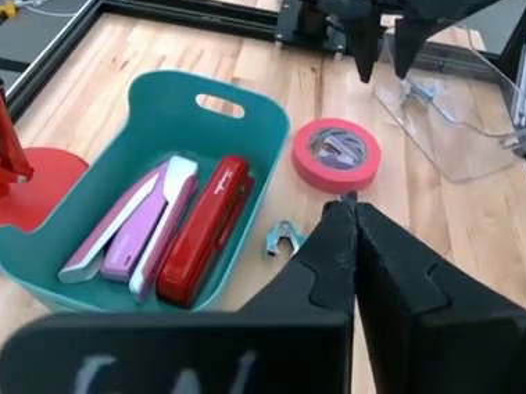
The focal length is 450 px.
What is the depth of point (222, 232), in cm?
47.3
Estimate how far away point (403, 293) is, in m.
0.065
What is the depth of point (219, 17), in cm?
81.2
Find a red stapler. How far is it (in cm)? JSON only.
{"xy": [201, 240], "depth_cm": 44.3}
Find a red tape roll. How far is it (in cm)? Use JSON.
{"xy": [333, 179], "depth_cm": 56.9}
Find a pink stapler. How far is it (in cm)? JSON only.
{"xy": [139, 222], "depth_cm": 46.2}
